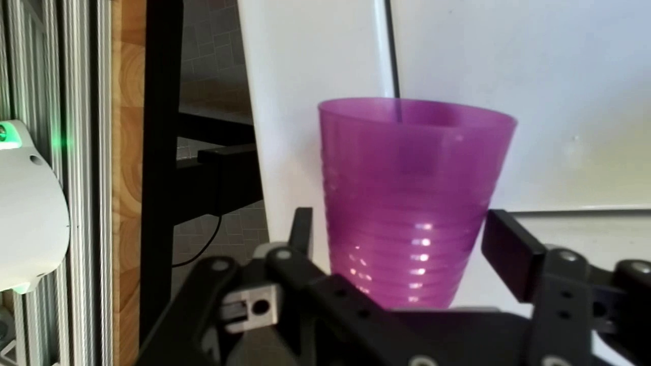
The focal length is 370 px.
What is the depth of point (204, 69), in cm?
126.4
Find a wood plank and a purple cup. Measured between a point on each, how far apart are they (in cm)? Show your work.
Wood plank: pixel (123, 21), depth ≈ 35.1 cm
Purple cup: pixel (414, 151), depth ≈ 12.4 cm
Offset across the image ≈ 26.4 cm
Depth offset = 35.1 − 12.4 = 22.7 cm
Total distance = √(offset across the image² + depth offset²) = √(26.4² + 22.7²) = 34.8 cm
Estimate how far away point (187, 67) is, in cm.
128.6
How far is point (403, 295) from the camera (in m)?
0.15
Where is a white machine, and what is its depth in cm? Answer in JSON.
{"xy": [34, 220], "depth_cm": 34.8}
